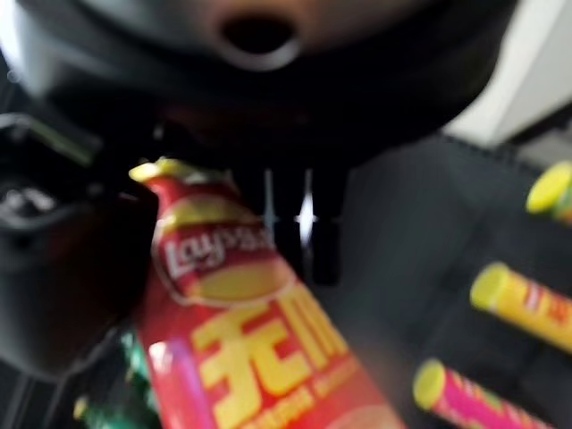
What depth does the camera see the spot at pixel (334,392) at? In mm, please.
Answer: 69 millimeters
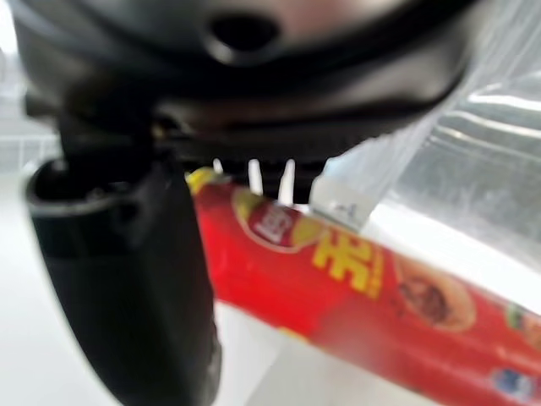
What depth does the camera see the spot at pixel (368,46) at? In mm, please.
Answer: 45 millimeters
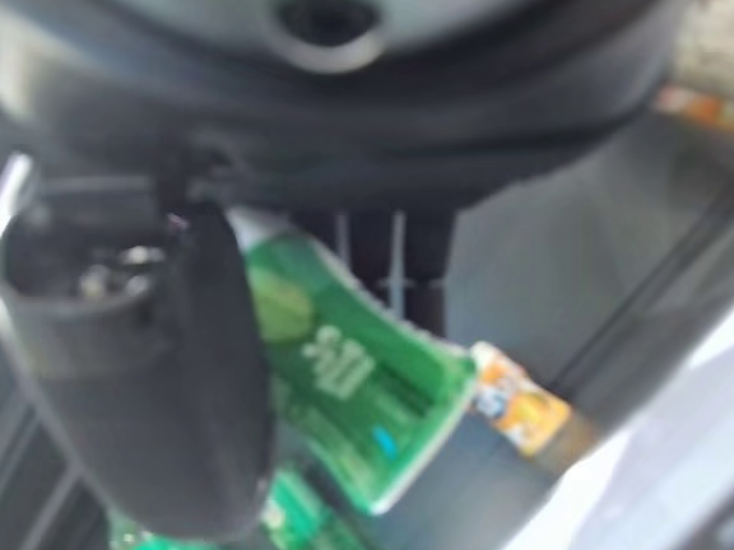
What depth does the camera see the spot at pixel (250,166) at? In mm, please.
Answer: 56 millimeters
